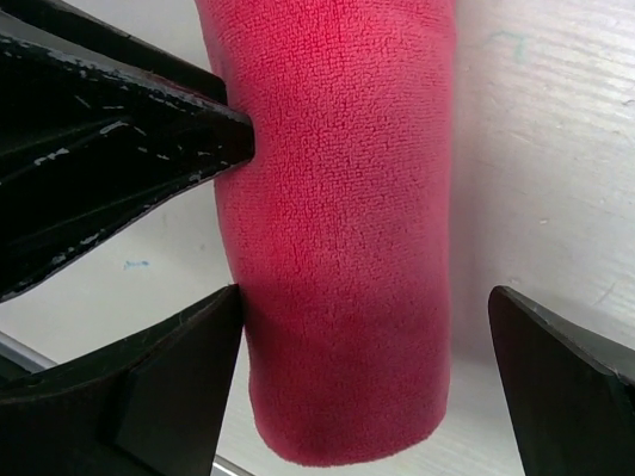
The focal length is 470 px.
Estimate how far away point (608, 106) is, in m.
0.157
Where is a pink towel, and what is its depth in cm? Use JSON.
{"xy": [330, 39], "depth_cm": 12.0}
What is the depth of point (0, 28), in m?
0.086
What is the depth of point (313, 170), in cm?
12.7
